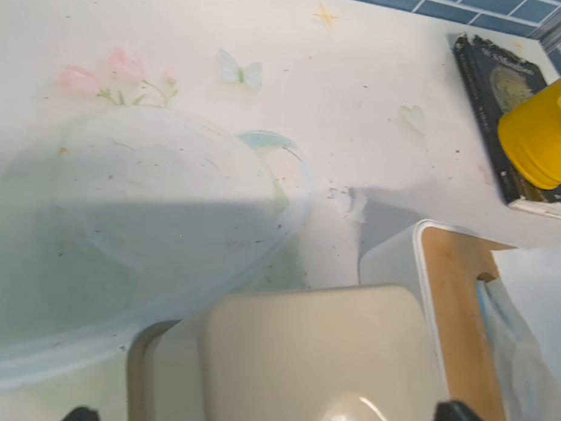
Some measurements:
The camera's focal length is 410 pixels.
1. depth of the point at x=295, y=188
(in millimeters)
316 millimeters
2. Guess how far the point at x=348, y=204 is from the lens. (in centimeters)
33.5 centimeters
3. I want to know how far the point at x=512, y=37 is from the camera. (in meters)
0.627 meters
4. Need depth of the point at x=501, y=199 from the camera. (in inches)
17.3 inches
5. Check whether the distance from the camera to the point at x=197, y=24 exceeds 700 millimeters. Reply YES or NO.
NO
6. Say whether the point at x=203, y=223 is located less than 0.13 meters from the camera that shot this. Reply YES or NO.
NO
